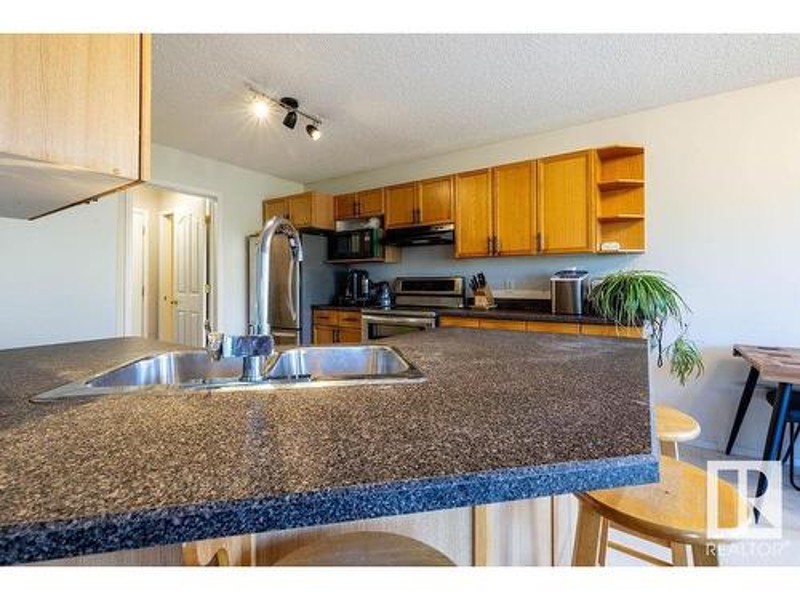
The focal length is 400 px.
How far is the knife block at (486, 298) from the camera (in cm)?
365.8
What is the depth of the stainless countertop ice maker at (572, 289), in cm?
307.4
